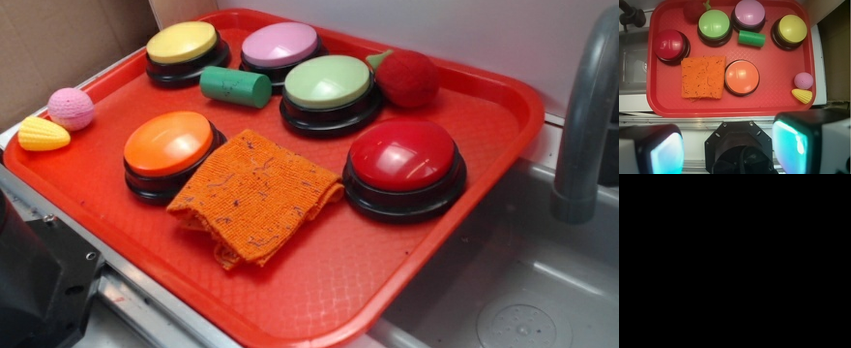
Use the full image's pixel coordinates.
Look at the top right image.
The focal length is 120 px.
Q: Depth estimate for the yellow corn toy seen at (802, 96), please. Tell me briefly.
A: Somewhere near 273 mm.
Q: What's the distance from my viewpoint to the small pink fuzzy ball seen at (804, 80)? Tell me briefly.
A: 265 mm, roughly.
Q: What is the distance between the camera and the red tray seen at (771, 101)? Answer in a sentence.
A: The depth is 293 mm.
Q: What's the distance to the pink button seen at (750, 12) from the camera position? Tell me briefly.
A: Depth: 264 mm.
